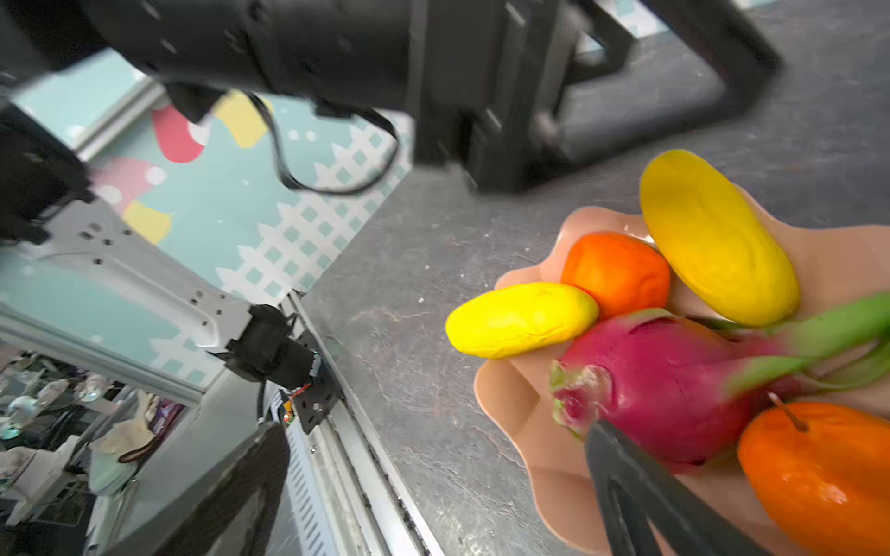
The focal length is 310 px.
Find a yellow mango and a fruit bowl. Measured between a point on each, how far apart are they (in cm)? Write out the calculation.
Yellow mango: at (524, 317), depth: about 22.5 cm
Fruit bowl: at (561, 485), depth: about 19.9 cm
Difference in the image plane: about 9.8 cm
Depth difference = 22.5 - 19.9 = 2.6 cm
Total distance = sqrt(difference in the image plane^2 + depth difference^2) = sqrt(9.8^2 + 2.6^2) = 10.1 cm
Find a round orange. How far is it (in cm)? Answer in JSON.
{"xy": [613, 265], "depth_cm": 23.0}
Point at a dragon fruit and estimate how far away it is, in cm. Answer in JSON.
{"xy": [675, 381], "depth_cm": 16.7}
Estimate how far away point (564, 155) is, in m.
0.091
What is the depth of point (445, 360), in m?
0.375
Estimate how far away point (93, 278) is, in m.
0.294
